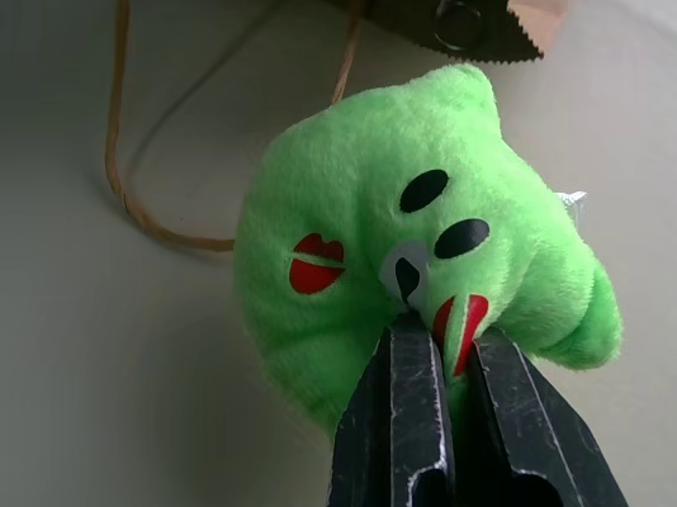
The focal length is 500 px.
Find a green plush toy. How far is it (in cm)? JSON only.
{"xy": [393, 202], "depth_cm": 9.4}
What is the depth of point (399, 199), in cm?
9.3
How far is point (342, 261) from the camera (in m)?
0.099
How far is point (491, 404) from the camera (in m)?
0.068
